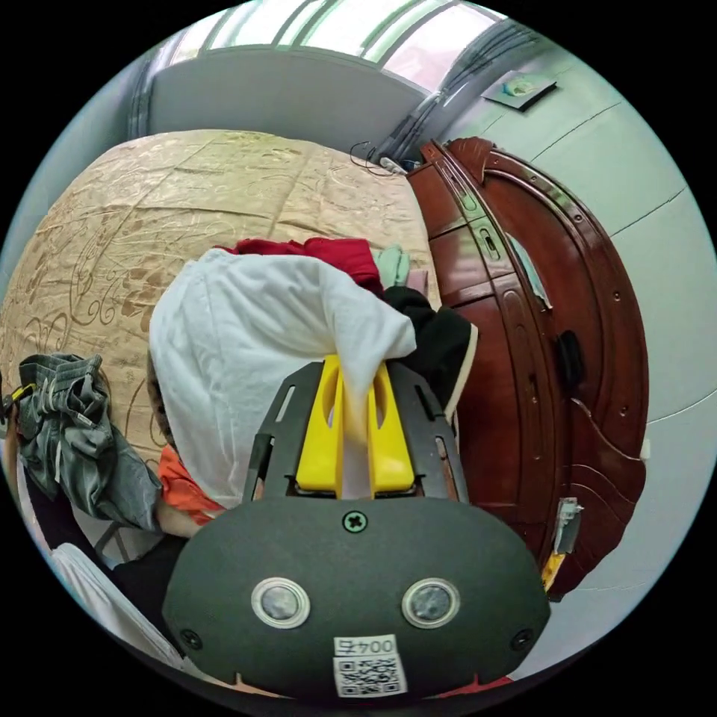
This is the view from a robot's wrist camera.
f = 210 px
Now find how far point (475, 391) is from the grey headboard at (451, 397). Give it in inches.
No grey headboard visible.
Point (479, 275) is it farther from camera than point (535, 326)?
Yes.
I'm checking: the dark wooden headboard at (538, 314) further than 9.7 inches from the camera?
Yes.
